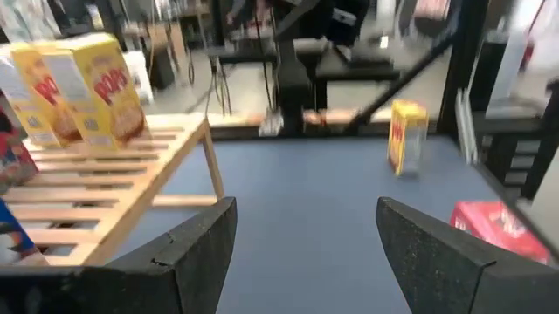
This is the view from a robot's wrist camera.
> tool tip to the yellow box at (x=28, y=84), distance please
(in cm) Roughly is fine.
39cm
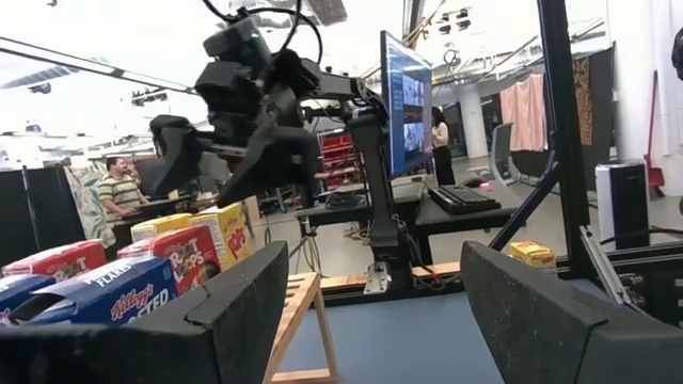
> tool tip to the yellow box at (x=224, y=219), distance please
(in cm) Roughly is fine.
35cm
